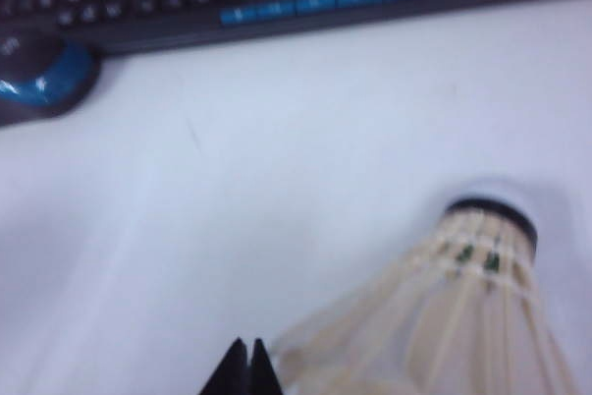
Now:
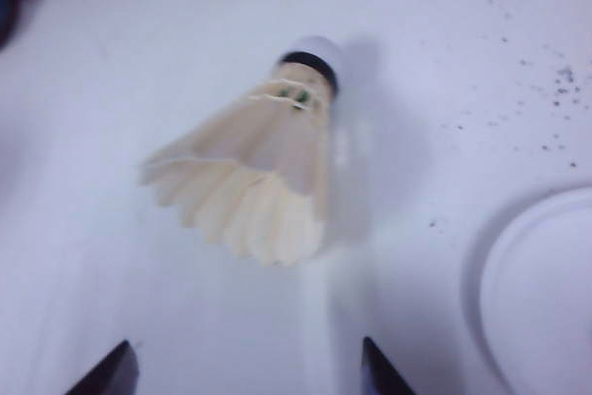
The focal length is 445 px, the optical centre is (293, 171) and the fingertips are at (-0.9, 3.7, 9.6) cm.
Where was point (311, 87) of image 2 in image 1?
[504, 247]
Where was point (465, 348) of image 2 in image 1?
out of view
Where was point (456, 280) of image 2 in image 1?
out of view
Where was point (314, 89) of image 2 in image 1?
[509, 249]
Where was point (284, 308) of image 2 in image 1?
out of view
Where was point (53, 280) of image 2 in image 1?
out of view
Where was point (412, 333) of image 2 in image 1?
out of view
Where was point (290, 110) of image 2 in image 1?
[485, 284]
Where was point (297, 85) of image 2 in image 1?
[489, 245]
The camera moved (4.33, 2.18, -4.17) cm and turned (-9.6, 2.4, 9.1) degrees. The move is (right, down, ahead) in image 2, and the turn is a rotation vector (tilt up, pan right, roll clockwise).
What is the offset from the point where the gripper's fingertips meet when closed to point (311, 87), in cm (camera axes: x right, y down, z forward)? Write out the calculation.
In image 1: (504, 247)
Lens distortion: small
With the camera's turn undone = (504, 247) rotated by (9.6, -2.4, -9.1) degrees = (483, 140)
Shift in x = 483 - 311 = 172 px
Pixels from centre = 483 - 293 = 190 px
Depth = (focal length × move right - pixels from centre × move ahead) / shift = (445 × 4.33 - 190 × (-4.17)) / 172 = (1926.85 - (-792.3)) / 172 = 2719.15 / 172 = 15.8 cm
Right of the camera = (x - centre x) × depth / focal length = (311 - 293) × 15.8 / 445 = 0.6 cm
Down from the camera = (y - centre y) × depth / focal length = (87 - 171) × 15.8 / 445 = -3.0 cm
Offset = (right, down, depth) - fingertips = (0.6, -3.0, 15.8) - (-0.9, 3.7, 9.6) = (1.5, -6.7, 6.2) cm
Between the fingers? no
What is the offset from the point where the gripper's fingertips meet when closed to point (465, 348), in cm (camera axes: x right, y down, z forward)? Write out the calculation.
In image 1: out of view, so can't triangulate
Estimated depth ≈ 13.1 cm
Right of the camera = (x - centre x) × depth / focal length = (465 - 293) × 13.1 / 445 = 5.1 cm
Down from the camera = (y - centre y) × depth / focal length = (348 - 171) × 13.1 / 445 = 5.2 cm
Offset = (right, down, depth) - fingertips = (5.1, 5.2, 13.1) - (-0.9, 3.7, 9.6) = (6.0, 1.5, 3.5) cm
Between the fingers? no
